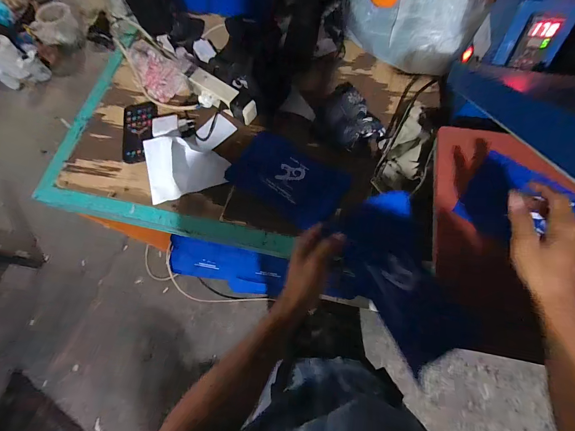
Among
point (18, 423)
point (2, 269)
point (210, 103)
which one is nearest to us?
point (210, 103)

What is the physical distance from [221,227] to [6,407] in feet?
4.695

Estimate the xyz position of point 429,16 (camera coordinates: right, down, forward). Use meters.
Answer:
(0.309, -0.434, 0.591)

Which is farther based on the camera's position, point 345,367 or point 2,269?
point 2,269

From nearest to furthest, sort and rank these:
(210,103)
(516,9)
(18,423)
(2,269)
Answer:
1. (516,9)
2. (210,103)
3. (18,423)
4. (2,269)

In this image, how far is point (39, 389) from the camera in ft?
3.899

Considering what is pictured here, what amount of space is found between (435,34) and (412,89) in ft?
0.397

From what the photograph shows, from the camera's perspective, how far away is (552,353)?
0.308 m

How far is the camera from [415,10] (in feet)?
1.962

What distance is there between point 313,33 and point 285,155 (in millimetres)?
324

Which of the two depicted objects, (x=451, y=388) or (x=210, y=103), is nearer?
(x=210, y=103)

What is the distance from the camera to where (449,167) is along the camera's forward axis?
0.488 m

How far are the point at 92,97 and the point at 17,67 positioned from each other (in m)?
1.833

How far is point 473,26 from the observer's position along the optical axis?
1.953 feet

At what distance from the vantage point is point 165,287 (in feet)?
4.451

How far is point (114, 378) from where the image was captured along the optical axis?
1.259 m

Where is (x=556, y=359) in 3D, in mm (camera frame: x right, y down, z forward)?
(299, 160, 302)

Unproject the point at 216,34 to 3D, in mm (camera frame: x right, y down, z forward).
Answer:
(-210, -537, 803)

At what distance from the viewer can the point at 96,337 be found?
1.322 metres

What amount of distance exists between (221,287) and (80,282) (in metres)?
0.783

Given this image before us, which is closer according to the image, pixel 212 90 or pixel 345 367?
pixel 345 367

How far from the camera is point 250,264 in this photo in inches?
46.09

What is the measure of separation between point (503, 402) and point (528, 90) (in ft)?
4.239
